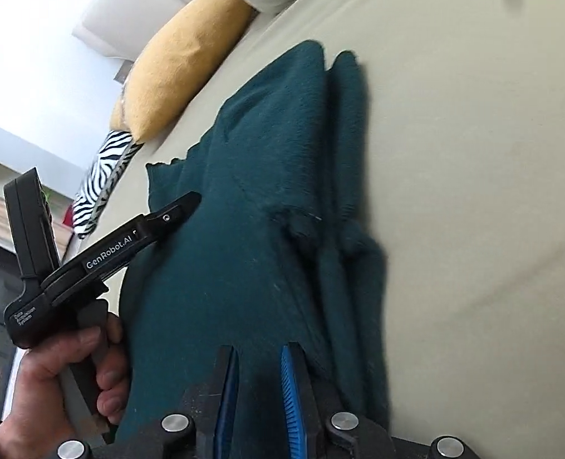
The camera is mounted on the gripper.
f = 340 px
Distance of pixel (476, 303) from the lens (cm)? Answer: It's about 9.8cm away.
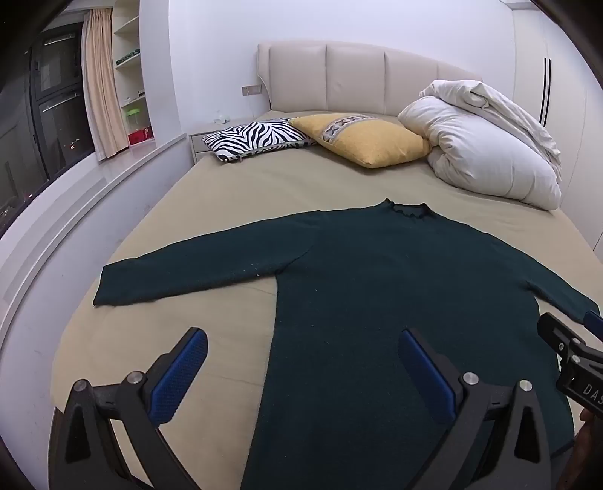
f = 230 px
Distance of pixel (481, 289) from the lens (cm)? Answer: It's about 27.7cm away.
